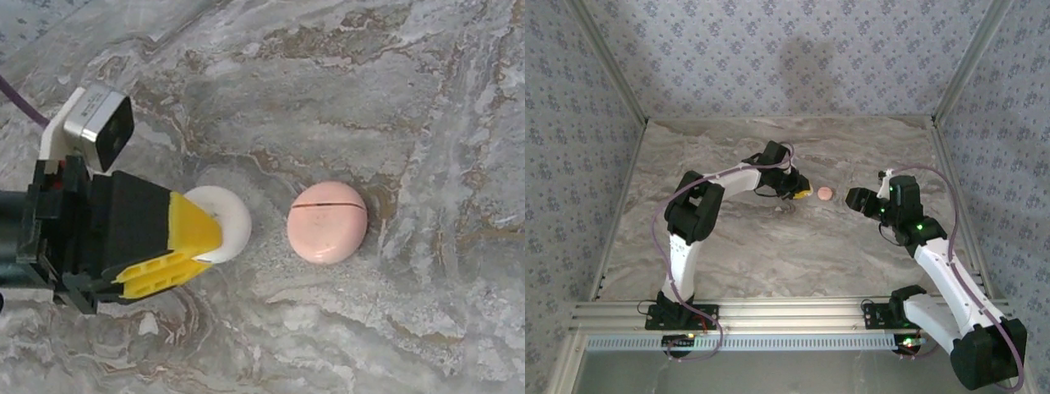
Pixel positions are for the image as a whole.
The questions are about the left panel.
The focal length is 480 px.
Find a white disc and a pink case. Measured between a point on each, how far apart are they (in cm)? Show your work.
White disc: at (230, 222), depth ≈ 29.0 cm
Pink case: at (326, 219), depth ≈ 27.6 cm
Difference in the image plane ≈ 5.6 cm
Depth difference = 29.0 - 27.6 = 1.4 cm
Distance = sqrt(difference in the image plane^2 + depth difference^2) = sqrt(5.6^2 + 1.4^2) = 5.8 cm
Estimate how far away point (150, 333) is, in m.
0.36
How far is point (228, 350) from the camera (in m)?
0.32
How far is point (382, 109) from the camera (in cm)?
29.7
